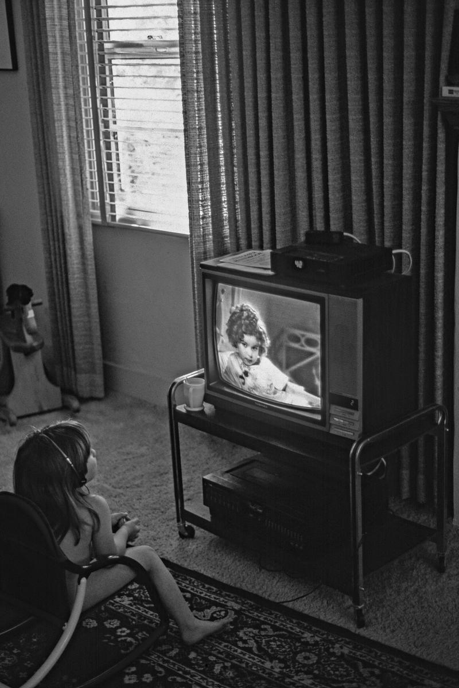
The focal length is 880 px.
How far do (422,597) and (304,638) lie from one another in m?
0.41

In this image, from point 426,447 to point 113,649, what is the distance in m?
1.28

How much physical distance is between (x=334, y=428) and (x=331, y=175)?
0.95 metres

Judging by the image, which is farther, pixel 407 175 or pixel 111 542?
pixel 407 175

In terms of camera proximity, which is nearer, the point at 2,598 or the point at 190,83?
the point at 2,598

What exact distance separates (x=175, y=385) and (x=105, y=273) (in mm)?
1490

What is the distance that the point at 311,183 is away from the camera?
3.13 metres

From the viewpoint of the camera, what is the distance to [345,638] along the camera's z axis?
2.46 meters

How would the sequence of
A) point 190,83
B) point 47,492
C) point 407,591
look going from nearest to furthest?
point 47,492, point 407,591, point 190,83

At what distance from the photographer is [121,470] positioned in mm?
3553

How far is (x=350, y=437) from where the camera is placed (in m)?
2.53

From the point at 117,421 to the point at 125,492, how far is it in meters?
0.72

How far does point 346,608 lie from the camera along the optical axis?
2609 mm

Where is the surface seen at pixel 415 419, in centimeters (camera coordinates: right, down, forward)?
(55, 23, 262)

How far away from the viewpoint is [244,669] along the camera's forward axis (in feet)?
7.73

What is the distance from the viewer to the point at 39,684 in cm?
234

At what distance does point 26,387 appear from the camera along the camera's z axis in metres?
4.12

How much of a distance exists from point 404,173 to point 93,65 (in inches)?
69.8

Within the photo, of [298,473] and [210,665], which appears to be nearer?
[210,665]

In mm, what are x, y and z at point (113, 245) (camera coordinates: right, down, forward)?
(-553, -473, 4191)

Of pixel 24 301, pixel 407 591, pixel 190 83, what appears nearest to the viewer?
pixel 407 591

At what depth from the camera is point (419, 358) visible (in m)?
2.97

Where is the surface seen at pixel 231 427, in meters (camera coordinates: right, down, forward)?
(0.01, 0.27, 2.77)
